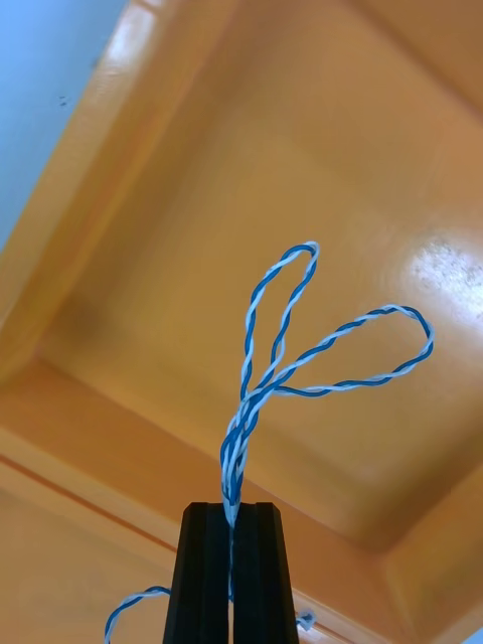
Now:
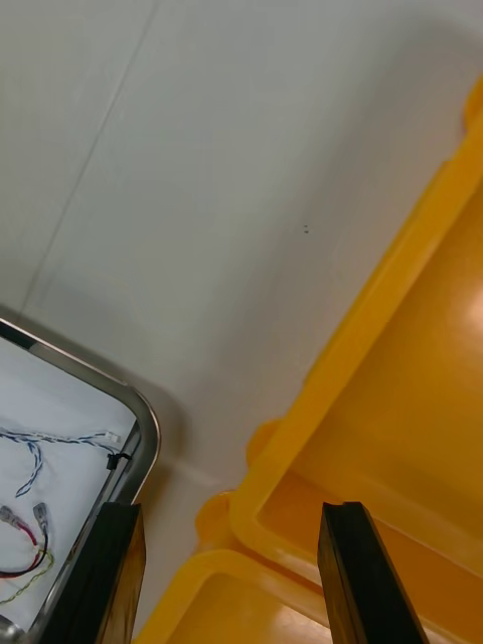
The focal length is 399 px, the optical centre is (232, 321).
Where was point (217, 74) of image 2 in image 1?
out of view
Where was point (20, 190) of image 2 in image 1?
out of view
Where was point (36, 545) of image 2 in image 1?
out of view
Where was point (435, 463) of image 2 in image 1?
[208, 373]
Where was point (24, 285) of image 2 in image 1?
out of view
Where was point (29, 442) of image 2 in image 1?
out of view
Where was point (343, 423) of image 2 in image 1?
[115, 325]
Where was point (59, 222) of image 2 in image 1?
out of view
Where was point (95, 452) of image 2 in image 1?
out of view
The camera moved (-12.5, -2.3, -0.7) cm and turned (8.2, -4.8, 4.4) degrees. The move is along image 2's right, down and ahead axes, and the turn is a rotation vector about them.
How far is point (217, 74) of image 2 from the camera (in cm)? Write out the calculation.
Same point in image 1: out of view, so can't triangulate
Depth by eye ≈ 23.3 cm
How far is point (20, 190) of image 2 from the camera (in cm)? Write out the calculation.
Same point in image 1: out of view, so can't triangulate
Depth by eye ≈ 25.3 cm
